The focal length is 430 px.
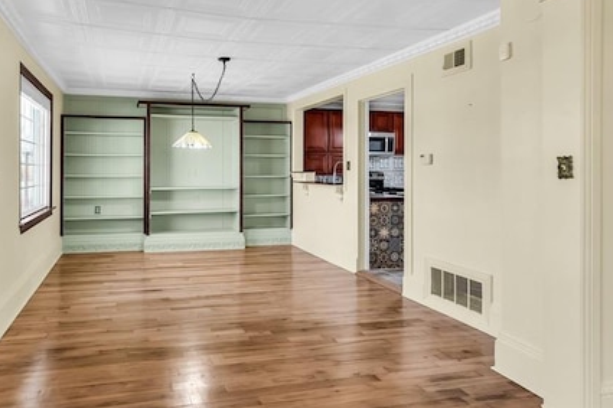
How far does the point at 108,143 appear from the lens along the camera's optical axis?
659 cm

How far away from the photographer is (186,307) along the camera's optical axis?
13.5 feet

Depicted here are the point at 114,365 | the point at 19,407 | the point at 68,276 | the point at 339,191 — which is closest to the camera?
the point at 19,407

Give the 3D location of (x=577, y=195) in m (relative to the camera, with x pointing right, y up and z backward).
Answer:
(1.38, 0.06, -2.46)

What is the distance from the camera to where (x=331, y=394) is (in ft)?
8.90

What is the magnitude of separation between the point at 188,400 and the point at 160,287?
2.45 metres

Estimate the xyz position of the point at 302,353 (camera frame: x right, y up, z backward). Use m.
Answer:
(-0.06, -1.08, -3.25)

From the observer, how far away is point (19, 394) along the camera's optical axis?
2.41 meters

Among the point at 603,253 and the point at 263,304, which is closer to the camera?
the point at 603,253

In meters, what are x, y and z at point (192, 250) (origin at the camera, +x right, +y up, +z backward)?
(-1.87, -0.74, -6.83)

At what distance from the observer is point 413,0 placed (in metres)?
3.17

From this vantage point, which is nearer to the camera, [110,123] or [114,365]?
[114,365]

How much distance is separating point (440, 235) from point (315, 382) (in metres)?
2.08

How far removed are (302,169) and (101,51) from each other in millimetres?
4084

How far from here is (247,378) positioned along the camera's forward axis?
2823 mm

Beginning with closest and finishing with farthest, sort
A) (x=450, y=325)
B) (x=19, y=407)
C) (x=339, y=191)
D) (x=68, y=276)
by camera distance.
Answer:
1. (x=19, y=407)
2. (x=450, y=325)
3. (x=68, y=276)
4. (x=339, y=191)

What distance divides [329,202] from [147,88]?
3.28 meters

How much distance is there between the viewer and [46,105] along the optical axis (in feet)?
16.6

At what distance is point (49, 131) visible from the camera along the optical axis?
17.2 feet

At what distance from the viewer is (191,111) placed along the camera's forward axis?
704cm

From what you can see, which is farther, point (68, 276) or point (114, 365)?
point (68, 276)

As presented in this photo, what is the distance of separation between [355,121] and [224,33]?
93.2 inches

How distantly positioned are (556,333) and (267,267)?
3.83 m
